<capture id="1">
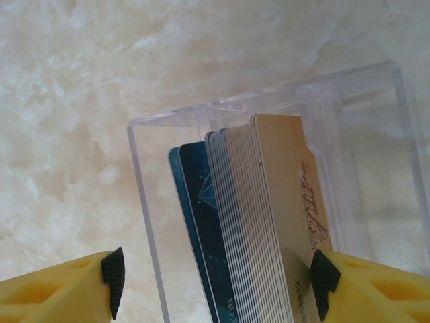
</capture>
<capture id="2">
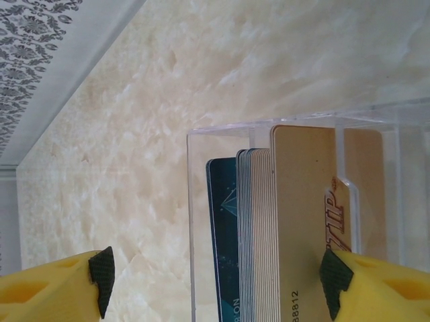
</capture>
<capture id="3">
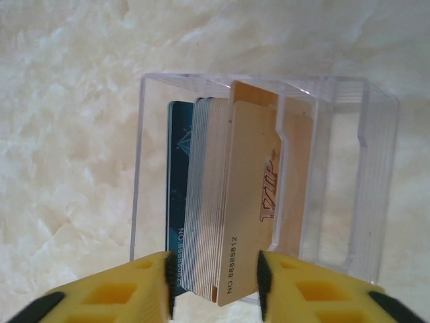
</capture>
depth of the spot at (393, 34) That's 0.138 meters.
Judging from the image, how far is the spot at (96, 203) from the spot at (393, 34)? Close to 0.244 meters.
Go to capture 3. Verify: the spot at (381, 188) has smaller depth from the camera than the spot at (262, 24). Yes.
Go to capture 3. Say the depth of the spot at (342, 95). It's about 0.149 meters away.
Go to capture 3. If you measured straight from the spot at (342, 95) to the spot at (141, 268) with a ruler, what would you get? Just about 0.137 meters.
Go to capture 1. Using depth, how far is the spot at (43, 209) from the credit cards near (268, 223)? ~0.202 meters
